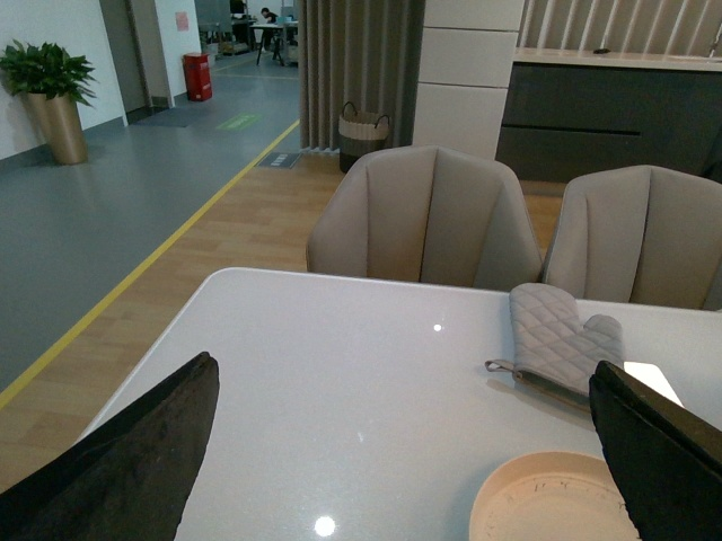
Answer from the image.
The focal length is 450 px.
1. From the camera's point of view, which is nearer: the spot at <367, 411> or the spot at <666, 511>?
The spot at <666, 511>.
